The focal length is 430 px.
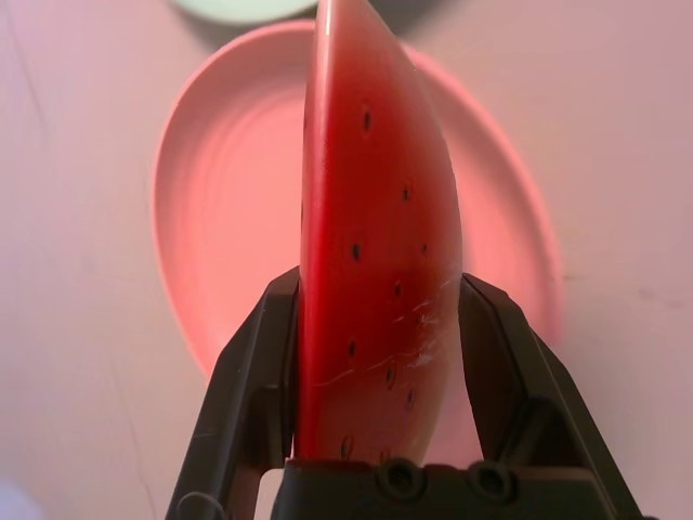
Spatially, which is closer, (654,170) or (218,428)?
(218,428)

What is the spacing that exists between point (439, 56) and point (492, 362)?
103 mm

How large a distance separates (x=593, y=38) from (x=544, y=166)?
0.118 feet

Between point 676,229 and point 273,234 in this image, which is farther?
point 273,234

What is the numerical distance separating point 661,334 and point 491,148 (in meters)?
0.076

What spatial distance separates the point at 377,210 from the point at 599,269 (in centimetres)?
8.7

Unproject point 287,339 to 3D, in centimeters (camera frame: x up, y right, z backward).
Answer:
(-1.5, -1.2, -8.6)

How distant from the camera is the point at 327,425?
8.2cm

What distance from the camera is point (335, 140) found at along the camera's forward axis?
0.242 feet

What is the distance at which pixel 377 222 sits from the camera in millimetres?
85

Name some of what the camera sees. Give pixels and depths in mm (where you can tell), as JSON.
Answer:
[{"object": "pale pink plate", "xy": [218, 207]}, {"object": "red watermelon wedge", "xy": [374, 217], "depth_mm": 84}]

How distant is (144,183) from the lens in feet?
0.820

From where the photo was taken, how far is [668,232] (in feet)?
0.391

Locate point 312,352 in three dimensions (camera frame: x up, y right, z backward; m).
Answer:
(-0.016, -0.006, -0.078)

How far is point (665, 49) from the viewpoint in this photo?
0.359 feet

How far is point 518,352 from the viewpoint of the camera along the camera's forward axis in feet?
0.284

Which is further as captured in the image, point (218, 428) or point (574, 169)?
point (574, 169)

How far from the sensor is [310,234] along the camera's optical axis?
0.076m
